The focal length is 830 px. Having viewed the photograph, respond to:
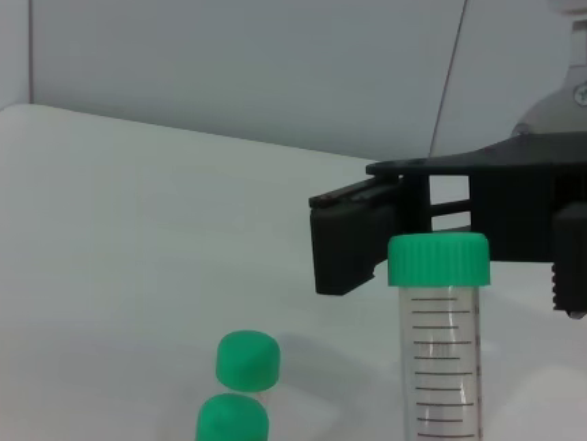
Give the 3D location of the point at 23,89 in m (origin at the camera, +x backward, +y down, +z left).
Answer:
(-0.734, -0.117, 0.241)

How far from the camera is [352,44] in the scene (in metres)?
0.705

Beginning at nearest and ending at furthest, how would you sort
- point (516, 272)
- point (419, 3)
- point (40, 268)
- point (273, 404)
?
1. point (273, 404)
2. point (40, 268)
3. point (516, 272)
4. point (419, 3)

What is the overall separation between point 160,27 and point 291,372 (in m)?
0.376

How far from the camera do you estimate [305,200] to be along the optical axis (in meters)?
0.644

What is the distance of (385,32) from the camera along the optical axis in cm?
69.9

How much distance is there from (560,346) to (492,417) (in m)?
0.096

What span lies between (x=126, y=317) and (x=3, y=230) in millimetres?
123

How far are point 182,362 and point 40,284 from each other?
10.6cm

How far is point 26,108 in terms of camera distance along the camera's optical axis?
715 millimetres

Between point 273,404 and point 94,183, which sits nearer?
point 273,404

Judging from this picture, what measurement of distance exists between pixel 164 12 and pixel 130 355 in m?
0.364

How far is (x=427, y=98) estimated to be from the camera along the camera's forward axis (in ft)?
2.372

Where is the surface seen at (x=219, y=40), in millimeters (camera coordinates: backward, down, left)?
(-709, -154, 63)

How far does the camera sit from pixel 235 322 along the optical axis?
481 millimetres

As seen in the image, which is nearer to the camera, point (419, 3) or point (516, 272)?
point (516, 272)

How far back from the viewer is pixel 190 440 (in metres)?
0.389

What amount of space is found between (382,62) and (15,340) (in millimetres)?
406

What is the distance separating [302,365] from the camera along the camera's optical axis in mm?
455

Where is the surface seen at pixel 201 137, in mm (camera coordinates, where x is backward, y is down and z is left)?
(-721, -73, 80)

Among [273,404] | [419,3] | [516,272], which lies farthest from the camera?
[419,3]

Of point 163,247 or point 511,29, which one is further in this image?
point 511,29

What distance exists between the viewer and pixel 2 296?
46.6 centimetres
